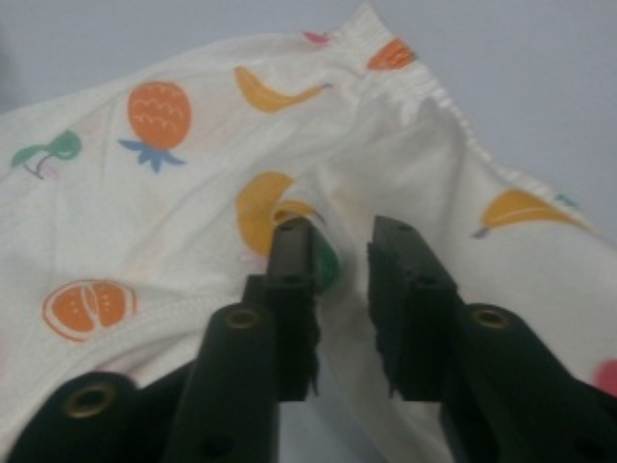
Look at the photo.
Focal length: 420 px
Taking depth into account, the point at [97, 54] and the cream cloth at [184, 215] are 10.7 cm apart.
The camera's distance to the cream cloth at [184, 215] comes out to 15.1 cm.
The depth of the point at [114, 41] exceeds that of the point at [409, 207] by 6.8 cm.
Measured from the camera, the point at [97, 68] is 19.3 cm away.
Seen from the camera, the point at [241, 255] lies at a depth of 12.1 cm.
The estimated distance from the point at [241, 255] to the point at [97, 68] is 13.5 cm.
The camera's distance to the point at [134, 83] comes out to 18.3 cm.
